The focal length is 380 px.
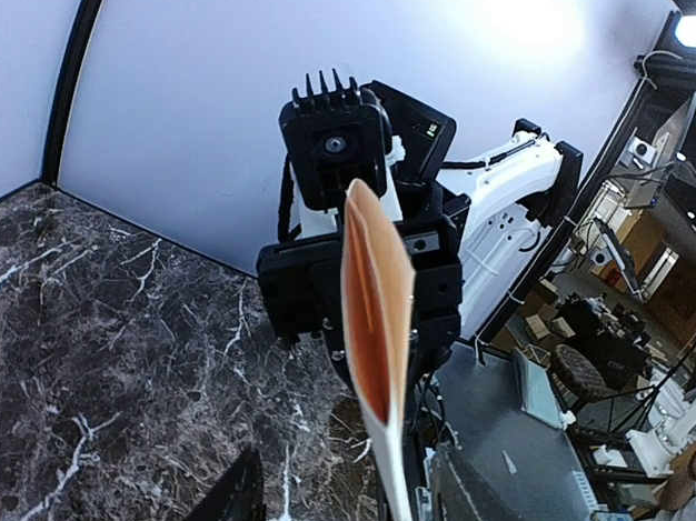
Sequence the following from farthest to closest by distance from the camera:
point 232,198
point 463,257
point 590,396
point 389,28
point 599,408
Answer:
point 599,408 > point 590,396 > point 232,198 > point 389,28 > point 463,257

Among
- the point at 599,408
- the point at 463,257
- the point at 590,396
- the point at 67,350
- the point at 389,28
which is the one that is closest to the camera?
the point at 67,350

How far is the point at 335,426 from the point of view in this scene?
0.47 metres

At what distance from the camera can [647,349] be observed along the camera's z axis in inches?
117.93

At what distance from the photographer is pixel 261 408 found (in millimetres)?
441

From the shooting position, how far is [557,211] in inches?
16.86

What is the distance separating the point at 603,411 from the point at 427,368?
310.2 cm

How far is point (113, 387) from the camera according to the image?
1.164 ft

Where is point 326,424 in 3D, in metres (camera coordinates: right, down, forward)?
(-0.028, 0.214, 0.466)

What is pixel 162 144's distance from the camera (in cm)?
62.2

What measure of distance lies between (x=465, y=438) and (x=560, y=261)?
42.3cm

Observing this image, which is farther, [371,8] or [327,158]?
[371,8]

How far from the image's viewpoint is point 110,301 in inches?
17.72

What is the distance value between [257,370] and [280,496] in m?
0.18

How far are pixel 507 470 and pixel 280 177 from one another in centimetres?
63.7

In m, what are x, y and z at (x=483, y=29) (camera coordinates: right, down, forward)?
(0.232, -0.392, 0.540)

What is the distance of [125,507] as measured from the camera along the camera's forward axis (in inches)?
10.06

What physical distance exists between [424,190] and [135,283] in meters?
0.45

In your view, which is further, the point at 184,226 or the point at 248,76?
the point at 184,226

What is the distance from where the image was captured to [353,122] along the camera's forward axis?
5.14 inches

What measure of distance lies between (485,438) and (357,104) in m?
0.62

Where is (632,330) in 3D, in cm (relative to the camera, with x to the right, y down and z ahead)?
(285.7, 69.7, 305.9)

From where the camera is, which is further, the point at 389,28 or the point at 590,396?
the point at 590,396
